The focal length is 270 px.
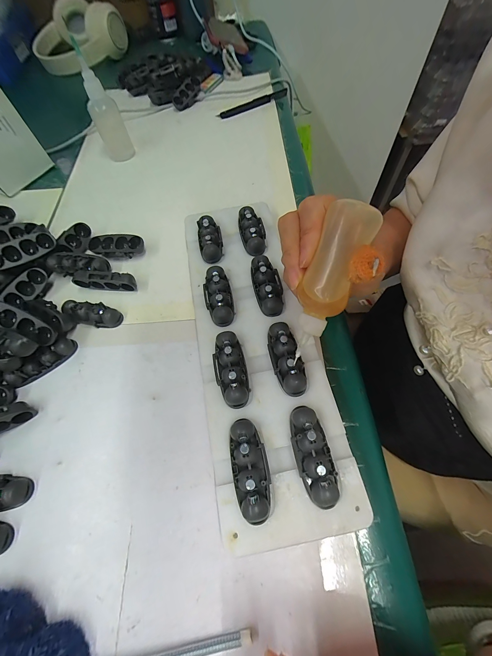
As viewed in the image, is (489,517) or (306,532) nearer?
(306,532)

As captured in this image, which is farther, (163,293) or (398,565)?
(163,293)

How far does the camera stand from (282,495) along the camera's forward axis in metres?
0.179

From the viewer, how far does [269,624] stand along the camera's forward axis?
0.164 m

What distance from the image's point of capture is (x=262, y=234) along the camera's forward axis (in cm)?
28.0

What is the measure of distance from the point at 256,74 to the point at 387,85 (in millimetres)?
529

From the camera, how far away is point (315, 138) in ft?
2.801

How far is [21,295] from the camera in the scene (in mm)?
276

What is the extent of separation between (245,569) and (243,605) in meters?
0.017

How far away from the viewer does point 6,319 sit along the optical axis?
0.240 meters

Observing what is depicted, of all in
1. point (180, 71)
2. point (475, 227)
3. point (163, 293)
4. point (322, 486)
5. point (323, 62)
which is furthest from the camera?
point (323, 62)

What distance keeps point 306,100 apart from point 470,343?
34.52 inches

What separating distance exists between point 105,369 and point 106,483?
0.096m

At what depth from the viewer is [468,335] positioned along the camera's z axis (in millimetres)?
213

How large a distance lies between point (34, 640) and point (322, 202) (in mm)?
319

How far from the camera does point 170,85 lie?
45.7 cm

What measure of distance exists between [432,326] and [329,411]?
12.0 cm

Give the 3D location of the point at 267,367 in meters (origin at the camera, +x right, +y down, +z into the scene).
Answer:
(0.018, 0.034, 0.223)

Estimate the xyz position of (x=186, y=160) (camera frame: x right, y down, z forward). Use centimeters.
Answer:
(-10.2, -28.9, 45.8)

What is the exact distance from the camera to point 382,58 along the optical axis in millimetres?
740

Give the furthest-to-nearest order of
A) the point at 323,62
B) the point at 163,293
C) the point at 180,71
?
the point at 323,62
the point at 180,71
the point at 163,293

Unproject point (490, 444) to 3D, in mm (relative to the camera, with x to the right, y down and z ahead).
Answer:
(186, 89, 202)
